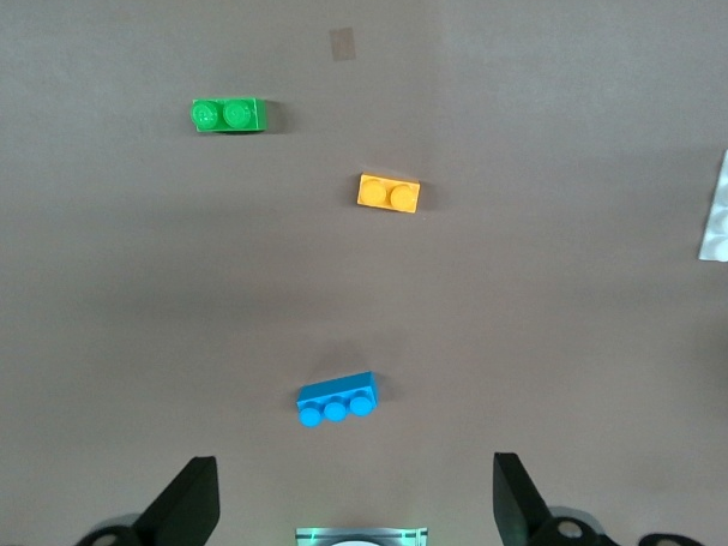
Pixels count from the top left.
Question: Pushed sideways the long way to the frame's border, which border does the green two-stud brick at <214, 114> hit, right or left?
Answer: right

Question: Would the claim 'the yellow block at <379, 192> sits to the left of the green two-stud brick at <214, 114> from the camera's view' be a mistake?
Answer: yes

